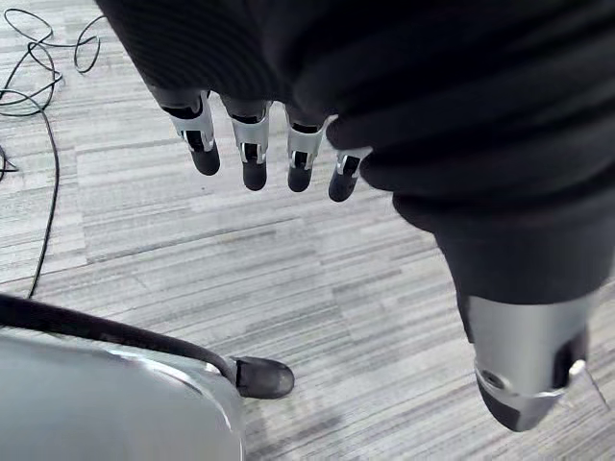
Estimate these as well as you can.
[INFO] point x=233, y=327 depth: 56.1 centimetres
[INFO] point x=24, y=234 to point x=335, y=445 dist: 72.7 centimetres
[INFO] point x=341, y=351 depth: 56.7 centimetres
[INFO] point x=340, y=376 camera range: 54.9 centimetres
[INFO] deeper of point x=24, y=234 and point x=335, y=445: point x=24, y=234
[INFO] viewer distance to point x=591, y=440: 55.8 centimetres
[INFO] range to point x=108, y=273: 57.5 centimetres
